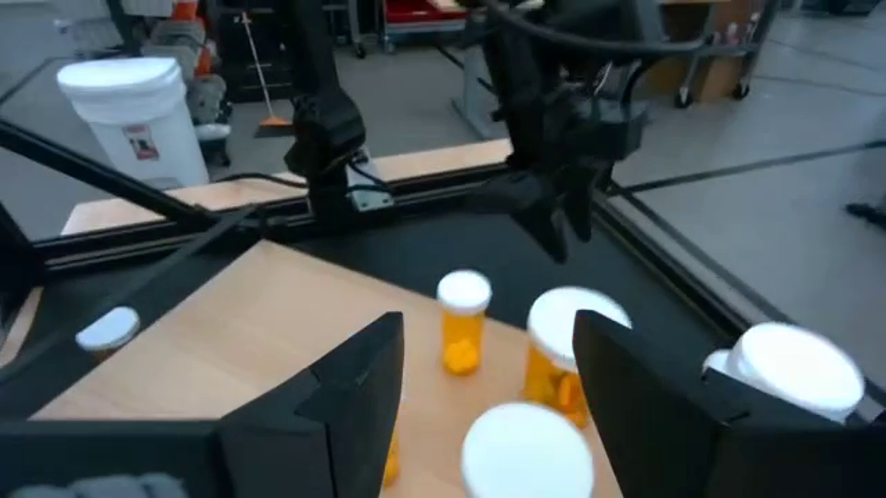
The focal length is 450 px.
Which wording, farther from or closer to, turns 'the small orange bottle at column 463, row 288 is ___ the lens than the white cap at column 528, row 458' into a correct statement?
farther from
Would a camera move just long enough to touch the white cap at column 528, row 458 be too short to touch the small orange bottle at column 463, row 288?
yes
